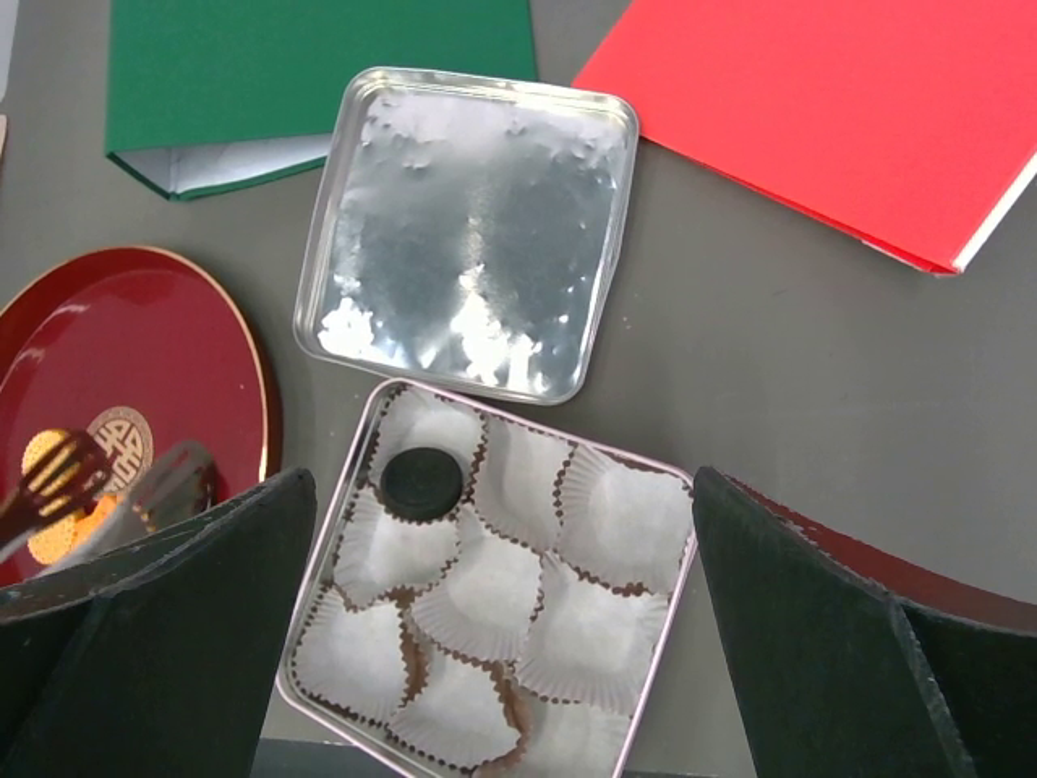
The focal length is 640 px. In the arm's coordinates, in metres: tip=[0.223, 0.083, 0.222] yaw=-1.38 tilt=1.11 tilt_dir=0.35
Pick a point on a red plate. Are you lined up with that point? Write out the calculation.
Red plate: pixel (127, 347)
Where the gripper would land if it went straight down: (617, 508)
Offset right in the image ≈ -0.366 m
Offset up in the image ≈ 0.123 m
Image right, in the arm's axes = (cos(yaw), sin(yaw)) = (cos(-1.38), sin(-1.38)) = (0.190, -0.982)
Image up, in the arm's axes = (-sin(yaw), cos(yaw)) = (0.982, 0.190)
Move = offset right * image right + offset up * image up = -0.366 * (0.190, -0.982) + 0.123 * (0.982, 0.190) = (0.051, 0.383) m
New position = tip + move = (0.223, 0.083) + (0.051, 0.383) = (0.274, 0.466) m
Length of the move = sqrt(0.051^2 + 0.383^2) = 0.386 m
Lined up (within 0.02 m)? 0.386 >= 0.02, so no
